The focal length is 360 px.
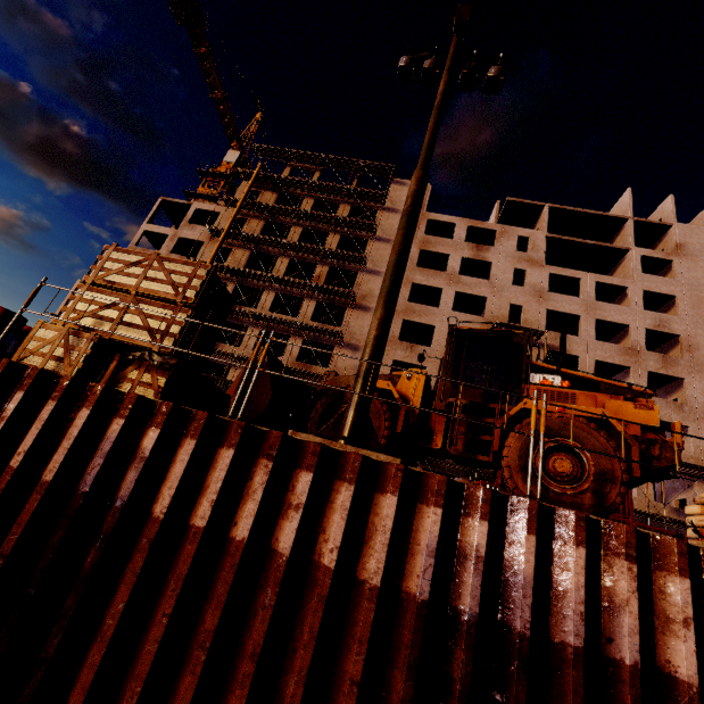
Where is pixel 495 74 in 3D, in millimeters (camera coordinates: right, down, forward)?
(3624, -7012, 9231)

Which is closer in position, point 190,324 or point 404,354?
point 190,324

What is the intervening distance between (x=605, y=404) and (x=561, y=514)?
13.6ft

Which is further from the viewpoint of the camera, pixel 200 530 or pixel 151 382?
pixel 151 382

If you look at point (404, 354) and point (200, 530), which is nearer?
point (200, 530)

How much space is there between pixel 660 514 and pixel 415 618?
28.8 metres

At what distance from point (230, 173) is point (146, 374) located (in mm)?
57440

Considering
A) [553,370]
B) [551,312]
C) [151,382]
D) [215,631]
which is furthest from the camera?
[551,312]

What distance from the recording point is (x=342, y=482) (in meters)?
4.21

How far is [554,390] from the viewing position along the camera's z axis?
778 cm

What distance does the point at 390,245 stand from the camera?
35.7 meters

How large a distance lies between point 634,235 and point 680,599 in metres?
45.1

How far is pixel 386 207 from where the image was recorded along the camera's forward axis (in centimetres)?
3772

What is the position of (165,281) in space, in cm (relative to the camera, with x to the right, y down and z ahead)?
(-335, -127, 658)

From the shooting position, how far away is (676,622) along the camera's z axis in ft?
11.6

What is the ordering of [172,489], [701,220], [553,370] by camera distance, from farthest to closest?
1. [701,220]
2. [553,370]
3. [172,489]

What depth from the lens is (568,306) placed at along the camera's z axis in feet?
105

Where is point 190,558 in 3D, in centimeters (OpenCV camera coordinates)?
(-174, 223, 392)

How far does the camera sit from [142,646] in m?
3.67

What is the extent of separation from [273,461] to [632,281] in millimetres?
39534

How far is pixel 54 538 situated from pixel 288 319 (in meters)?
27.1

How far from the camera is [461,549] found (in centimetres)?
393

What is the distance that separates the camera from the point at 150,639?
363cm
